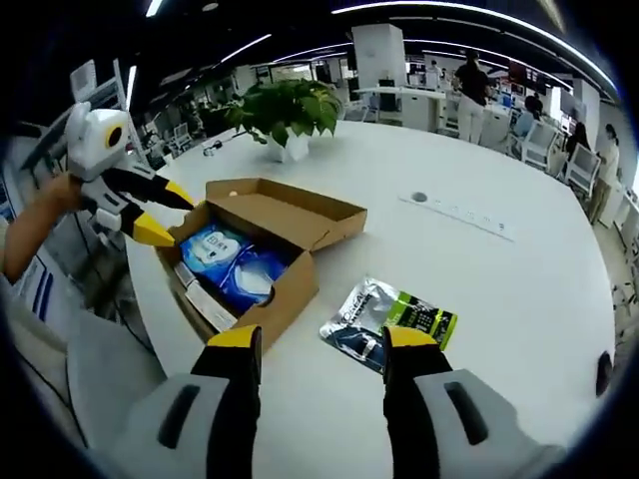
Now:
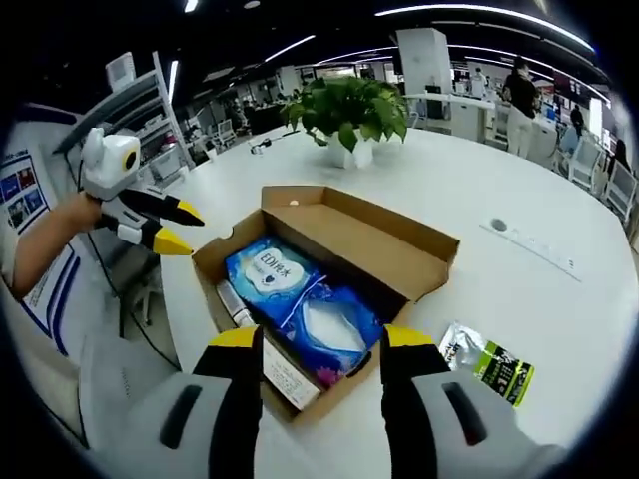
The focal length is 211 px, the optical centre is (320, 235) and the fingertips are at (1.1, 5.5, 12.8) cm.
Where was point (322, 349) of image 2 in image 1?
[246, 295]
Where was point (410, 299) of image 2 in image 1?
[306, 249]
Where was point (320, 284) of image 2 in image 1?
[249, 252]
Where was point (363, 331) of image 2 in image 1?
[277, 280]
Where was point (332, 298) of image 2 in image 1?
[257, 260]
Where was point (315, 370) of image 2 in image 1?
[239, 309]
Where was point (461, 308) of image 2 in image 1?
[372, 264]
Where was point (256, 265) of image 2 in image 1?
[203, 246]
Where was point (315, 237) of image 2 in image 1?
[246, 217]
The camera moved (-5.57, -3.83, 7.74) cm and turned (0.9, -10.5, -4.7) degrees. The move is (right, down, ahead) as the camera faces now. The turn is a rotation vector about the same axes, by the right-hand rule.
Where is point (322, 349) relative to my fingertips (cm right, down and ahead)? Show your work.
Match in image 1: (246, 295)
Lens distortion: too large to triangulate
Estimated depth ≈ 18.5 cm
Right of the camera ≈ 0.3 cm
Down from the camera ≈ 11.2 cm
Offset = (right, down, depth) − fingertips = (0.3, 11.2, 18.5) − (1.1, 5.5, 12.8) = (-0.8, 5.7, 5.7) cm
Is that point where the fingertips would close? no
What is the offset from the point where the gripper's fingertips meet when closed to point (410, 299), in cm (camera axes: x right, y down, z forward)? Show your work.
Match in image 1: (306, 249)
Lens distortion: too large to triangulate
Estimated depth ≈ 17.4 cm
Right of the camera ≈ 8.3 cm
Down from the camera ≈ 5.9 cm
Offset = (right, down, depth) − fingertips = (8.3, 5.9, 17.4) − (1.1, 5.5, 12.8) = (7.2, 0.4, 4.6) cm
Is that point where the fingertips would close? no
